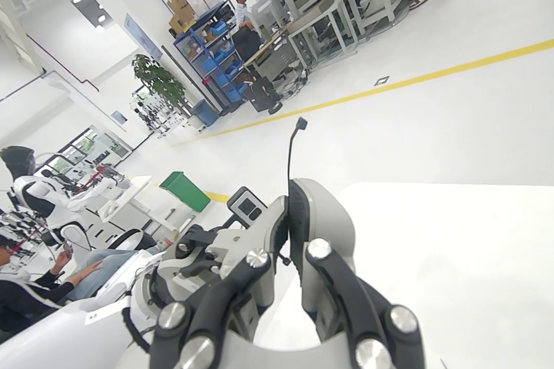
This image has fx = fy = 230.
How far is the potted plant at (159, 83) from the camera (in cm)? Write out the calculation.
Physical size ≈ 56.1 cm
Edges: (152, 93), (169, 72)
Size in the image = sqrt((169 - 152)^2 + (93 - 72)^2) = 27 px
Distance from the camera = focal length * physical size / size in the image = 230 * 56.1 / 27 = 477.9 cm
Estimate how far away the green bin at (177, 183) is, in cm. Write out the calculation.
Physical size ≈ 48.4 cm
Edges: (168, 177), (207, 204)
Size in the image = sqrt((207 - 168)^2 + (204 - 177)^2) = 47 px
Distance from the camera = focal length * physical size / size in the image = 230 * 48.4 / 47 = 236.9 cm
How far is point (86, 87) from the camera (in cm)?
540.0
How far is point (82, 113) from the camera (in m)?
5.461
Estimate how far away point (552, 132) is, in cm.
107.6
